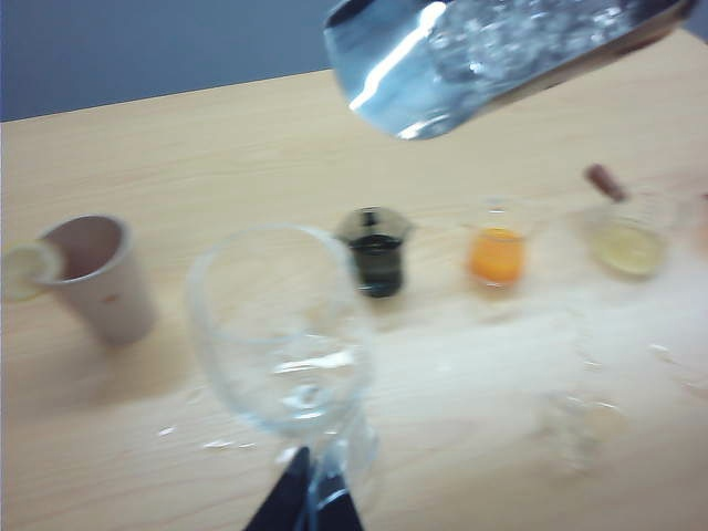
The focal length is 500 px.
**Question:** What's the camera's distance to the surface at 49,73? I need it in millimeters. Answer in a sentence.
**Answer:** The camera is separated from the surface at 49,73 by 656 millimeters.

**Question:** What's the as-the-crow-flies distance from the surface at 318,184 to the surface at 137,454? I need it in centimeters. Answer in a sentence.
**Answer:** A straight line from the surface at 318,184 to the surface at 137,454 would be 32.4 centimeters long.

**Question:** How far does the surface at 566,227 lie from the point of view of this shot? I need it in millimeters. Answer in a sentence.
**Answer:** Along the camera's viewing axis, the surface at 566,227 is 497 millimeters out.

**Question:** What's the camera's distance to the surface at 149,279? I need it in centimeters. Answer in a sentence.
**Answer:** The camera is separated from the surface at 149,279 by 47.6 centimeters.

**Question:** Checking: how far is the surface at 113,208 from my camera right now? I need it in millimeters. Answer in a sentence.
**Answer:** The surface at 113,208 is at a depth of 550 millimeters.

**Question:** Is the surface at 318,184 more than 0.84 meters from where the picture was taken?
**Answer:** No.

